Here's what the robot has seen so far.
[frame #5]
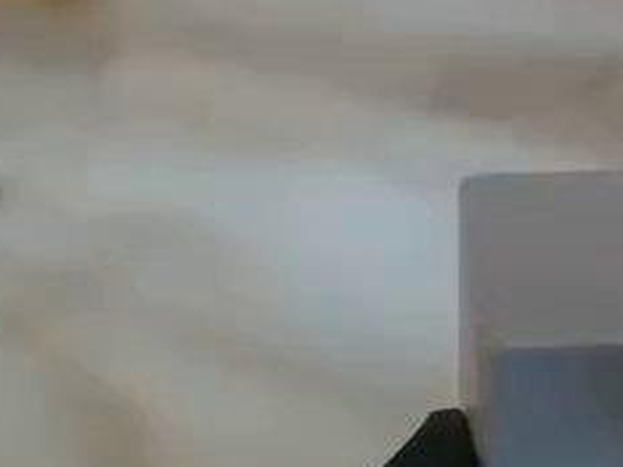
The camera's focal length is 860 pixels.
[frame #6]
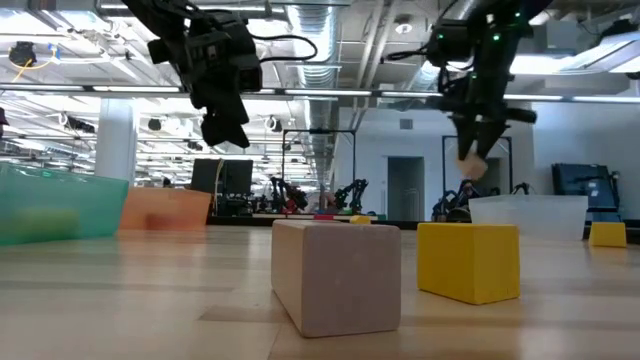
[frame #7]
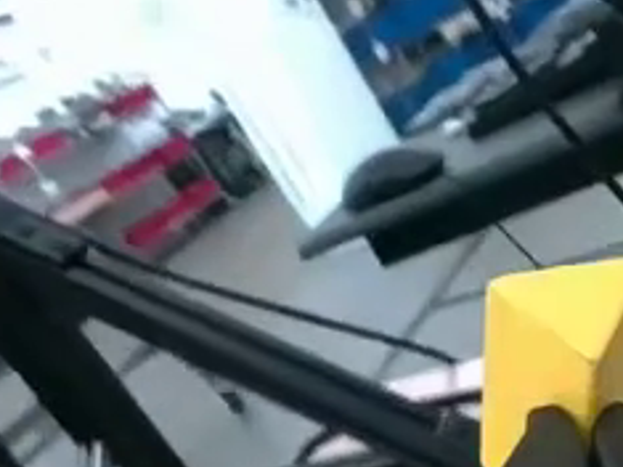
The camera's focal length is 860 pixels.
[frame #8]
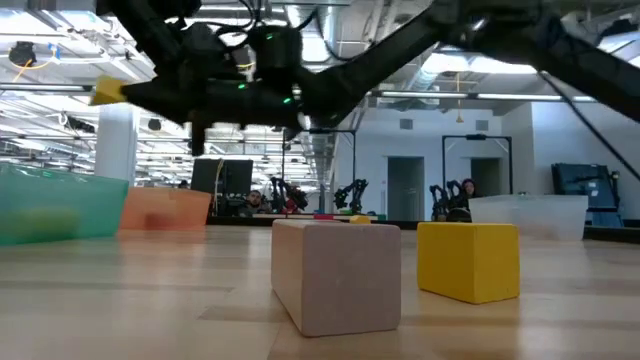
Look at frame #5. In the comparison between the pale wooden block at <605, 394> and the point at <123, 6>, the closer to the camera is the pale wooden block at <605, 394>.
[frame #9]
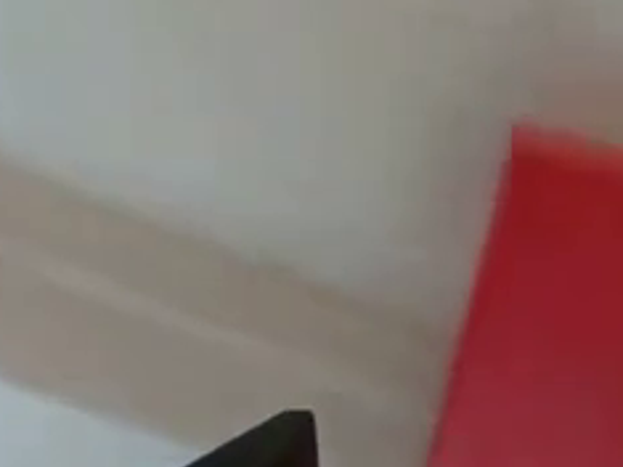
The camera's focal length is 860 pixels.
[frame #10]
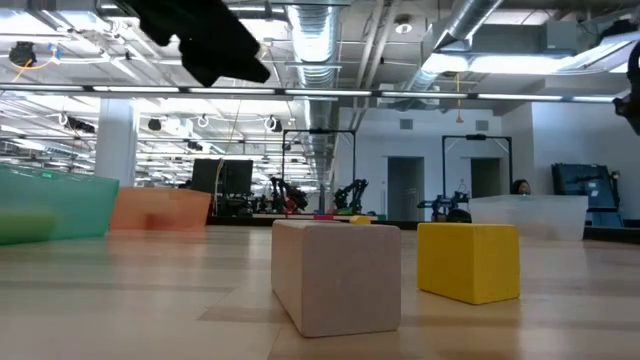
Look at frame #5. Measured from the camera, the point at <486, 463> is 0.085 meters away.
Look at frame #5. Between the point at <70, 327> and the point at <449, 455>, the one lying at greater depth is the point at <70, 327>.
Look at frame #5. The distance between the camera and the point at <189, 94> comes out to 0.268 meters.
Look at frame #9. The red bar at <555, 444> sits 0.117 meters from the camera.
